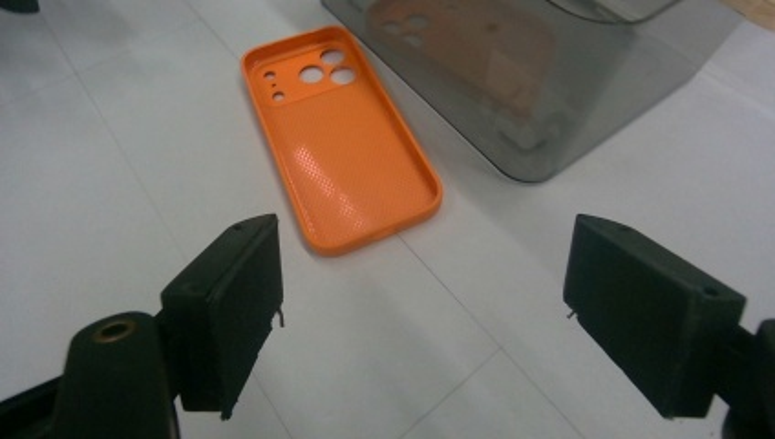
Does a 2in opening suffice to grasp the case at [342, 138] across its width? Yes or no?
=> No
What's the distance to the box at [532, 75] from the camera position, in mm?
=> 164mm, roughly.
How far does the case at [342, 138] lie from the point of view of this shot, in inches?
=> The case at [342, 138] sits about 9.1in away.
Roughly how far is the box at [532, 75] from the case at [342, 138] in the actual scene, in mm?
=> Estimated: 110mm.
